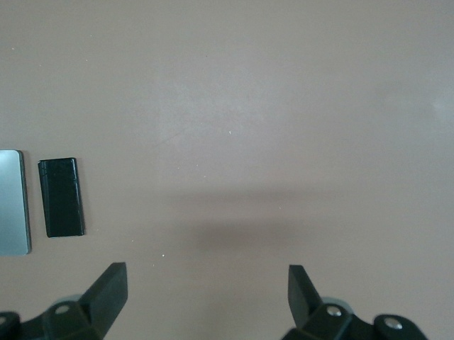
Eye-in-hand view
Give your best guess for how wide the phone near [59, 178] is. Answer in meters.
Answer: Roughly 0.075m.
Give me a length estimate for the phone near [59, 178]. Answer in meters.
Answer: Roughly 0.154m.
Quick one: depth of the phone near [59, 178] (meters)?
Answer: Roughly 0.536m.
